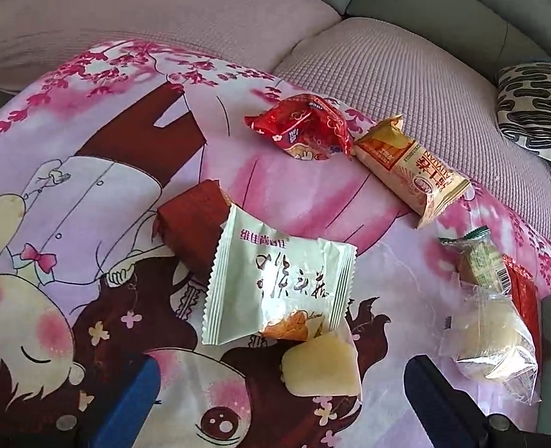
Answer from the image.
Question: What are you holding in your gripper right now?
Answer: Nothing

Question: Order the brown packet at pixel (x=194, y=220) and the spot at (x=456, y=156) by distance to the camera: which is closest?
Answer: brown packet at pixel (x=194, y=220)

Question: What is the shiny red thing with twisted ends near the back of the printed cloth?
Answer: It looks like a candy in a red foil wrapper.

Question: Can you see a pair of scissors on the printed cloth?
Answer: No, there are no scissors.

